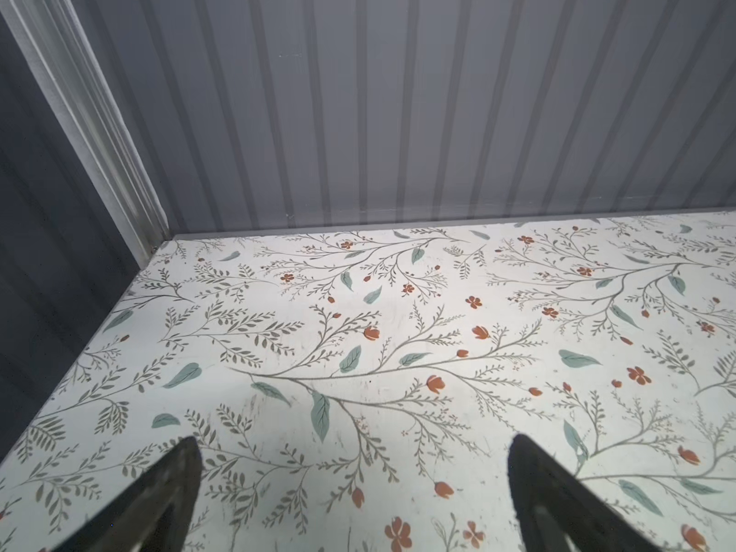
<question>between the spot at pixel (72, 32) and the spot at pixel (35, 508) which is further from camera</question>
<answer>The spot at pixel (72, 32)</answer>
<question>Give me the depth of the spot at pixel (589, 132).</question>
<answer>43.5 cm</answer>
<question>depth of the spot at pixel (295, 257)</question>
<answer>39.8 cm</answer>
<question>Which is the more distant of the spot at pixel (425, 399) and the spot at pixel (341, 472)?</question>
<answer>The spot at pixel (425, 399)</answer>
